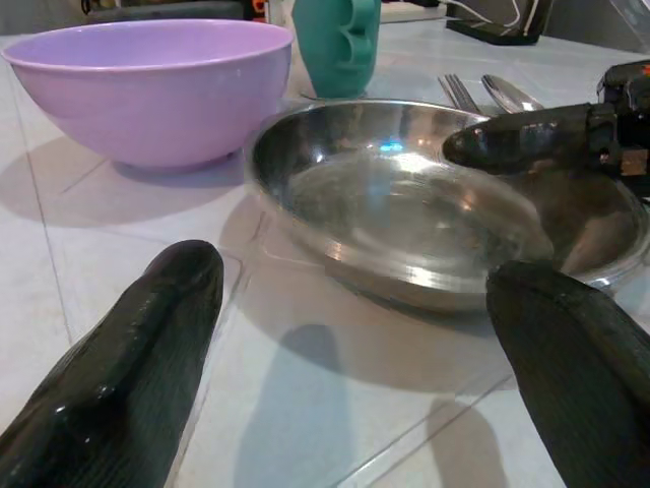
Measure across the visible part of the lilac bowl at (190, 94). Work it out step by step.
Real size: about 11.5 cm
Edges: (29, 94), (282, 94)
Apparent size = 282 - 29 = 253 px
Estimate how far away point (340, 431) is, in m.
0.11
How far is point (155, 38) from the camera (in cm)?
27.2
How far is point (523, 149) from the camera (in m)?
0.19
